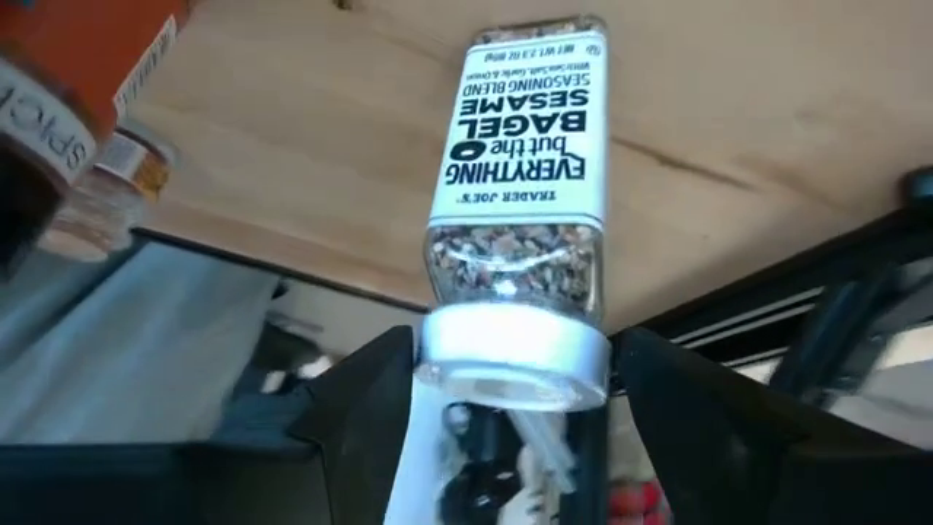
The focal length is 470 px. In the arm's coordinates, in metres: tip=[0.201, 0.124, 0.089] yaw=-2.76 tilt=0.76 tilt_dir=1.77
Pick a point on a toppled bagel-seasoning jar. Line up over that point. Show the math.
Toppled bagel-seasoning jar: at (513, 340)
Spot straight below the gripper: (517, 345)
Offset right in the image ≈ -0.002 m
Offset up in the image ≈ 0.017 m
Image right, in the arm's axes = (cos(yaw), sin(yaw)) = (cos(-2.76), sin(-2.76)) = (-0.928, -0.372)
Image up, in the arm's axes = (-sin(yaw), cos(yaw)) = (0.372, -0.928)
Move = offset right × image right + offset up × image up = -0.002 × (-0.928, -0.372) + 0.017 × (0.372, -0.928) = (0.008, -0.015) m
Goal = tip + move = (0.201, 0.124) + (0.008, -0.015) = (0.209, 0.109) m
Distance to move = √(0.008² + (-0.015)²) = 0.017 m
Lined up before moving (within 0.02 m)? 0.017 < 0.02, so yes
